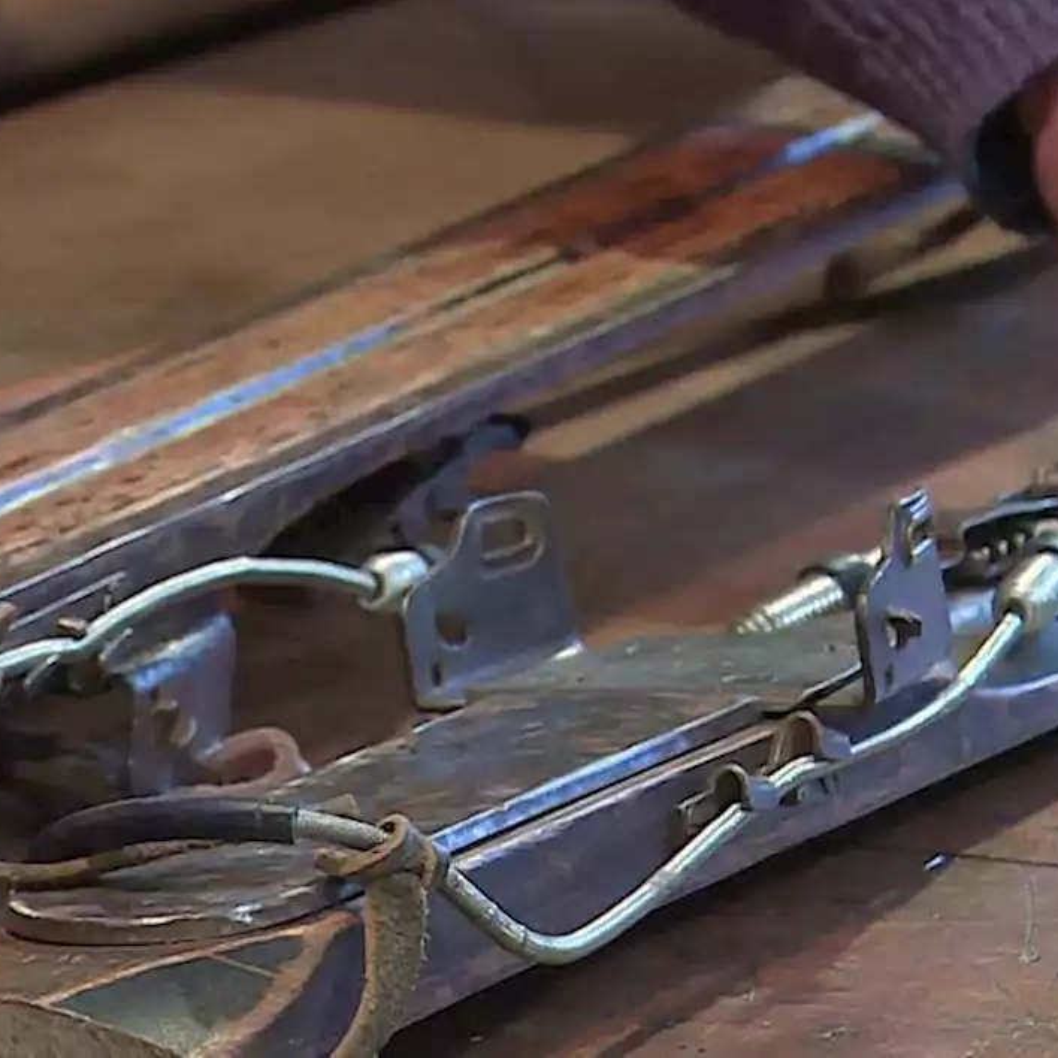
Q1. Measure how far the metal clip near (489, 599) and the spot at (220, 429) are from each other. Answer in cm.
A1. They're about 8.1 centimeters apart.

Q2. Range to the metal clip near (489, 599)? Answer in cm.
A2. About 94.1 centimeters from the camera.

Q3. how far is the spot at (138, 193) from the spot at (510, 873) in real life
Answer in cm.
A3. roughly 64.4 centimeters

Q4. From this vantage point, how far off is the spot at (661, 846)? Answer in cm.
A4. Estimated at 82.2 centimeters.

